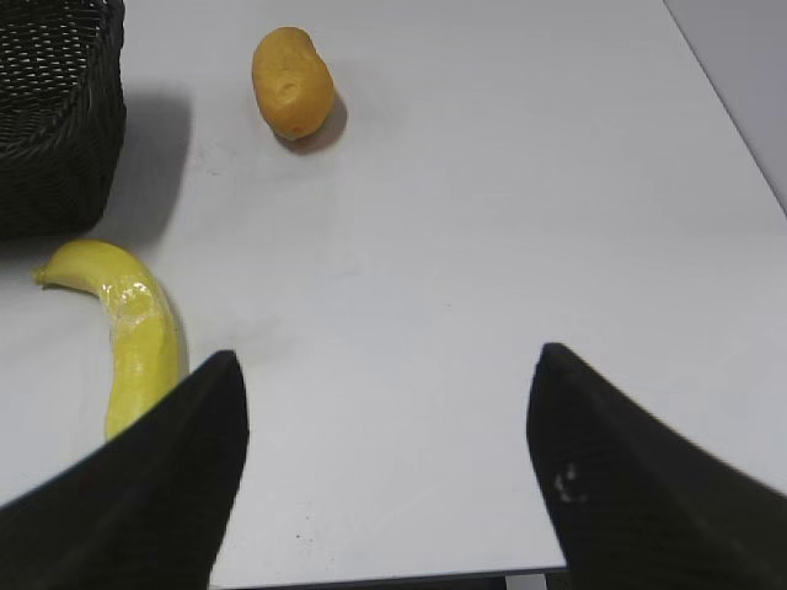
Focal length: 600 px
[request] Which side of centre, right or left, is the only one the banana is present in?
[reply] left
[request] Would pushing the orange-yellow fruit located at column 293, row 81 to the right, as seen from the camera, move it toward the banana?
[reply] no
[request] Trimming the image upward from its lower edge, which of the banana or the orange-yellow fruit located at column 293, row 81 is the last to be trimmed off?
[reply] the orange-yellow fruit
[request] In a top-to-bottom list of what's in the photo, would the orange-yellow fruit located at column 293, row 81 be placed ahead of the banana?
[reply] yes
